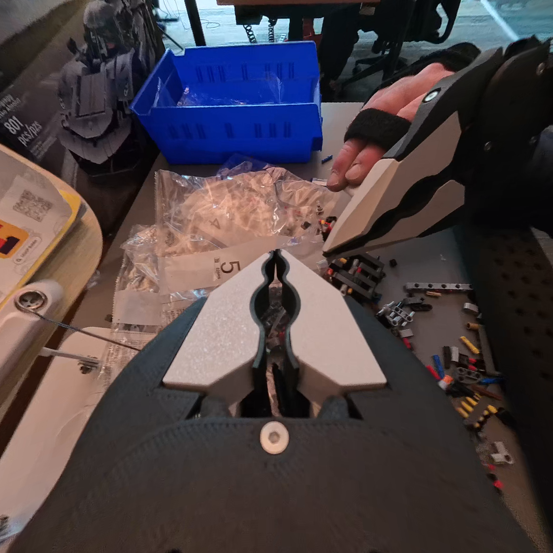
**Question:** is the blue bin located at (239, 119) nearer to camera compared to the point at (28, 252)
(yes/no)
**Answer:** No.

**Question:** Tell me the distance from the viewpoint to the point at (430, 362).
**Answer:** About 0.255 metres.

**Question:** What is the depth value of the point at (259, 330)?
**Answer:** About 0.080 metres.

